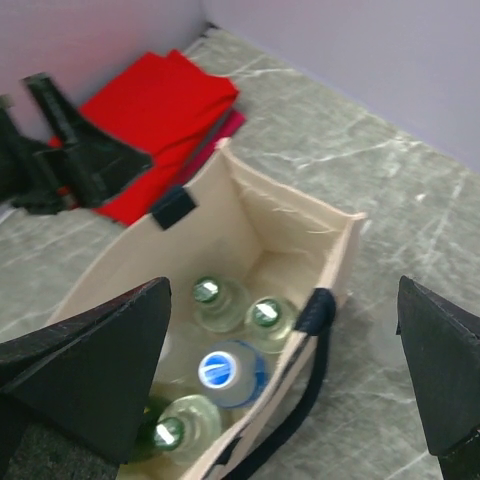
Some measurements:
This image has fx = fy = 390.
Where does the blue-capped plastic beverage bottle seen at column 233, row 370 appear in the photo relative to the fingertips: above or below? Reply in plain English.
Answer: The blue-capped plastic beverage bottle seen at column 233, row 370 appears below the fingertips in the photo.
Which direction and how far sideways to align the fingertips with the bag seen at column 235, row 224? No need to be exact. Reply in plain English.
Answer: For the bag seen at column 235, row 224: 6 cm to the left.
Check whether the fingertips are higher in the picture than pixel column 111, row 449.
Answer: Yes.
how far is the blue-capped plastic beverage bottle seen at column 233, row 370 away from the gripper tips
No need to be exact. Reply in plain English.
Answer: Estimated at 20 cm.
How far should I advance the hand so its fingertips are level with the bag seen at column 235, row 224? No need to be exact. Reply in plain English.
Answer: Roughly 21 cm.
